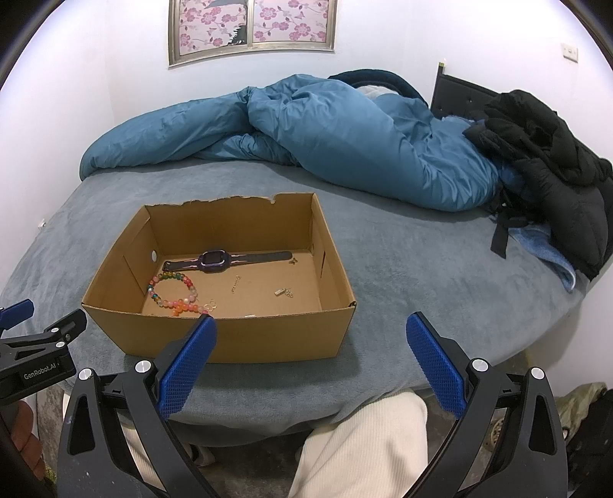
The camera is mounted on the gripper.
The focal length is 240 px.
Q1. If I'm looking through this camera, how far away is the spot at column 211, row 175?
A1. Approx. 640 millimeters.

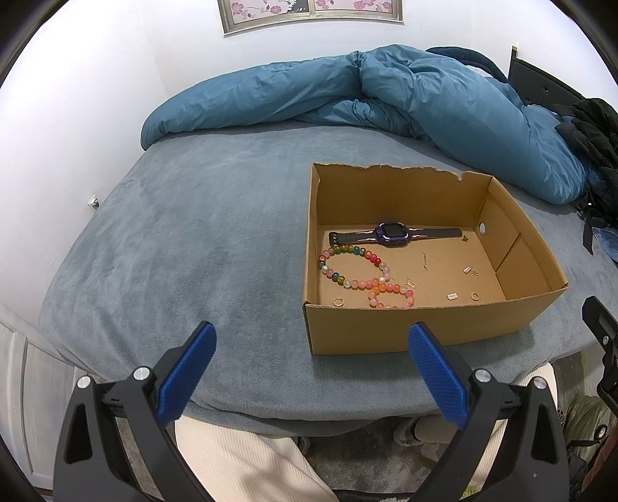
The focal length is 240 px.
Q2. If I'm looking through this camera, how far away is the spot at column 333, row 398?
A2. Approx. 217 millimeters.

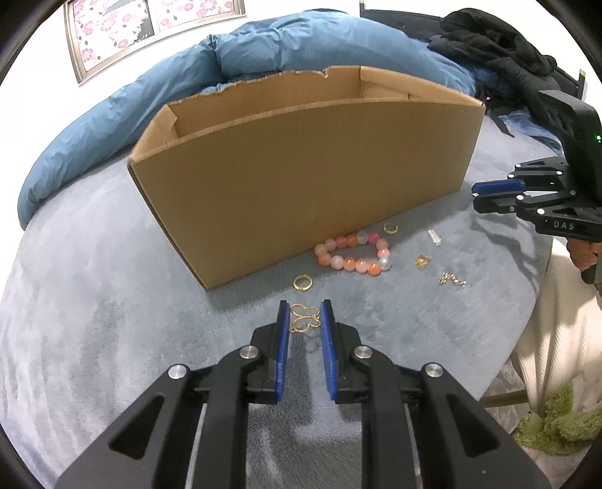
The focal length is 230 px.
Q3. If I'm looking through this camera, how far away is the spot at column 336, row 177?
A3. Approx. 138 millimeters.

